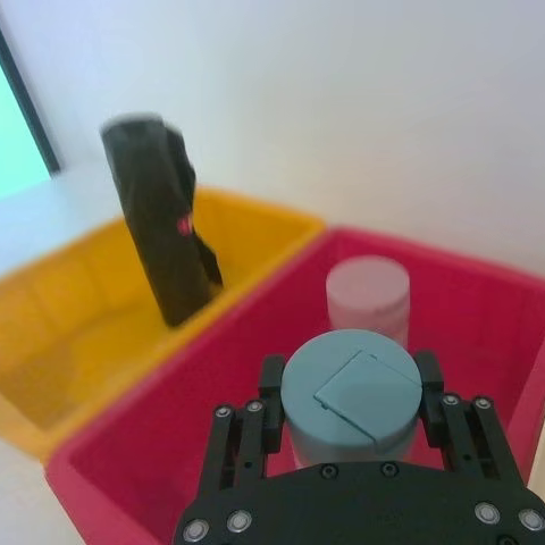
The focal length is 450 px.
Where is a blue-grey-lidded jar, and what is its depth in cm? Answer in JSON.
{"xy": [351, 383], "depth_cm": 15.3}
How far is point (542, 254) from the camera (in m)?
0.352
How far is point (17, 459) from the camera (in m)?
0.275
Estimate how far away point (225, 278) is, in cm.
41.0
